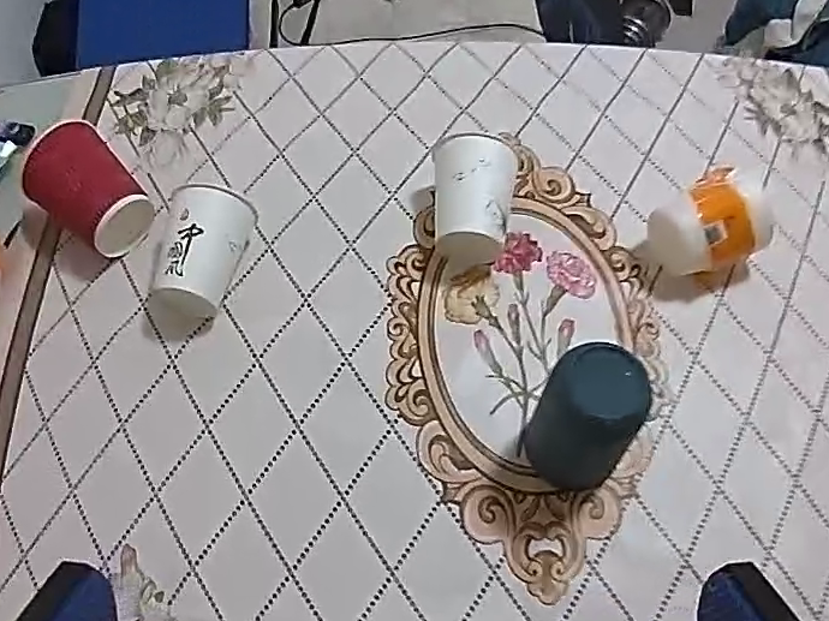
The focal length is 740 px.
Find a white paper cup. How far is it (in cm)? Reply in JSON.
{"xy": [207, 236], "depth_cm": 53.5}
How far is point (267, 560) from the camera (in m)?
0.480
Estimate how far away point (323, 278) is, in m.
0.586
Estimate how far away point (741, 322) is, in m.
0.564
